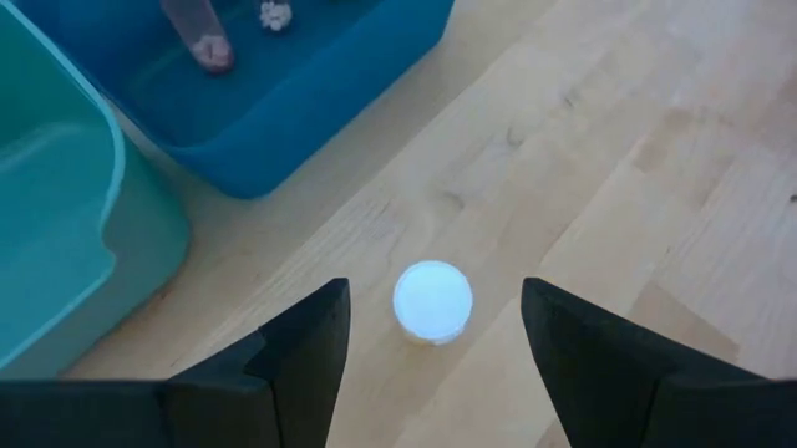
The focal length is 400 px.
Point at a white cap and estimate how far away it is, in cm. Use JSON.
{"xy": [432, 296], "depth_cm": 13.3}
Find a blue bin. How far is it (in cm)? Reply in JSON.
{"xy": [242, 122], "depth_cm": 15.1}
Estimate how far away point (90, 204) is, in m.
0.204
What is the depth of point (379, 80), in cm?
21.7
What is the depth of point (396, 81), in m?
0.238
